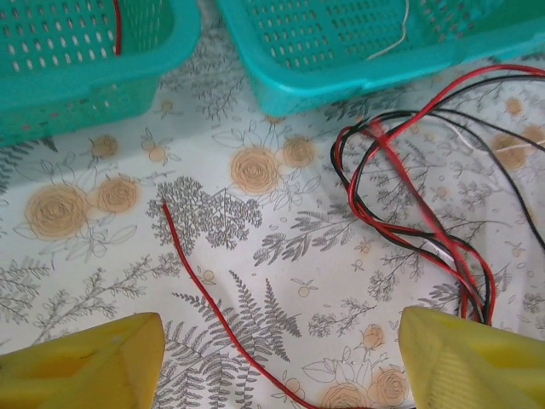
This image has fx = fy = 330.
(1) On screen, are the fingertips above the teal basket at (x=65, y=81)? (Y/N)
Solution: N.
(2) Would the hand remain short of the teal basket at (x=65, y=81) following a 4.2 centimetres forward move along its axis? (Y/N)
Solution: Y.
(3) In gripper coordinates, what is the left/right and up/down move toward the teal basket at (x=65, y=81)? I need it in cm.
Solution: 9.9 centimetres to the left, 5.7 centimetres up.
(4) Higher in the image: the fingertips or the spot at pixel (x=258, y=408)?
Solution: The fingertips.
